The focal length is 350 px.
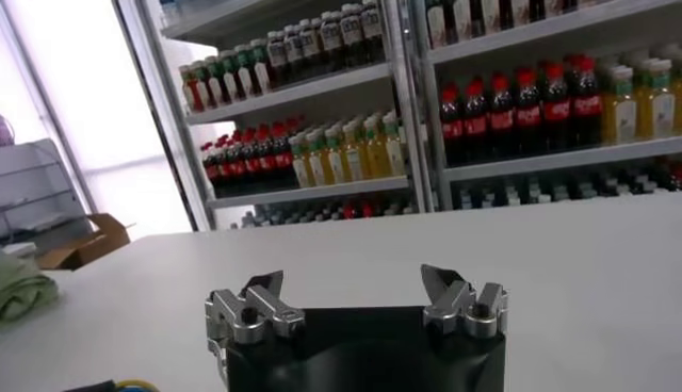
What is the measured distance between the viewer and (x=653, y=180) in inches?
39.89

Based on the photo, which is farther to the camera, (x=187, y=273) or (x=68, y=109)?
(x=68, y=109)

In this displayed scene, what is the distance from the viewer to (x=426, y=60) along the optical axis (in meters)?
1.046

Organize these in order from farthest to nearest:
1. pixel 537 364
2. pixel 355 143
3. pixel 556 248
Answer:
pixel 355 143
pixel 556 248
pixel 537 364

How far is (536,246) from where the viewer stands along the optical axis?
1.456 ft

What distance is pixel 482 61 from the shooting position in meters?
1.248

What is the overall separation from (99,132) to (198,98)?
166.7 cm

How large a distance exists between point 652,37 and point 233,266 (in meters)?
1.402

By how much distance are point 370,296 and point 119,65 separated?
2.610 m

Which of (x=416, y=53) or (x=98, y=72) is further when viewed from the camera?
(x=98, y=72)

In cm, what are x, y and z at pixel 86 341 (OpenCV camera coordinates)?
(-36.1, 19.7, 49.0)

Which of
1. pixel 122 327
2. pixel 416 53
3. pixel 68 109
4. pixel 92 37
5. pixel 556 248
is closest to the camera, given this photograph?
pixel 556 248

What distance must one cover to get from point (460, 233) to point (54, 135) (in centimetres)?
330.1

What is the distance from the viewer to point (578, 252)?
0.411 meters

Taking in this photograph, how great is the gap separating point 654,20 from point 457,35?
63.0 centimetres

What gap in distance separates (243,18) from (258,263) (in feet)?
3.849

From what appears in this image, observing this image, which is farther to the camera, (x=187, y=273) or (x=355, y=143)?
(x=355, y=143)

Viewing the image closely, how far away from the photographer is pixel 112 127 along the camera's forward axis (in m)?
2.512

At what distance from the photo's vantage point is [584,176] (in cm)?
116.4

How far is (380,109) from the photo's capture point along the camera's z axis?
1.444 m

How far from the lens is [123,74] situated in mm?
2321

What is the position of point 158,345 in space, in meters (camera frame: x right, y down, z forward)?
(-0.233, 0.181, 0.437)

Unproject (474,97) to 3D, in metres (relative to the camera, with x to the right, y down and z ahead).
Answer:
(0.384, -0.303, 1.040)
